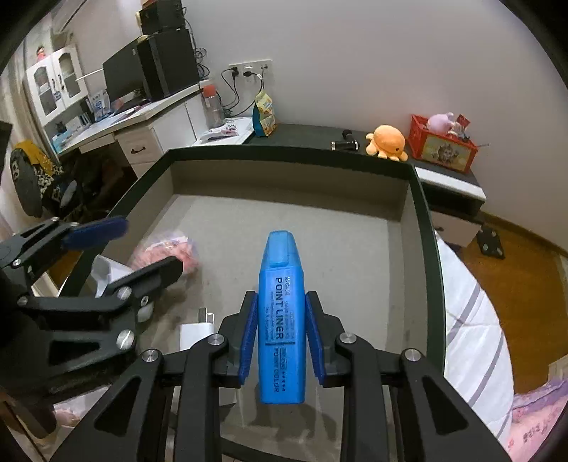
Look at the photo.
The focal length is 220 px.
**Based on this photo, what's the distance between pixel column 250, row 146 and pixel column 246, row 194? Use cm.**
5.5 cm.

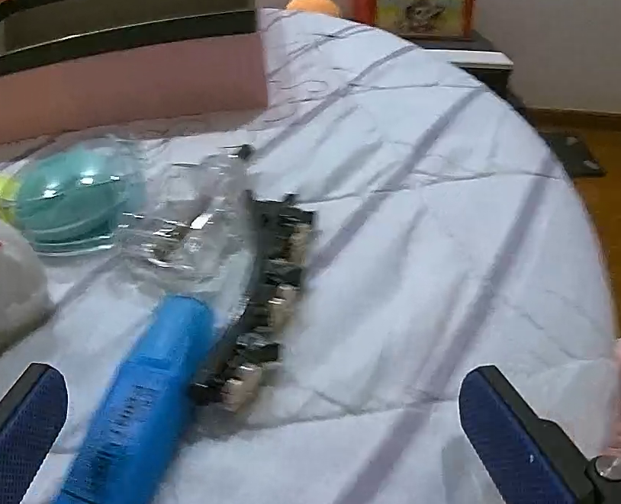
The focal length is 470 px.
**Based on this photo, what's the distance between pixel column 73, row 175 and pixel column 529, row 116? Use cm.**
179.3 cm.

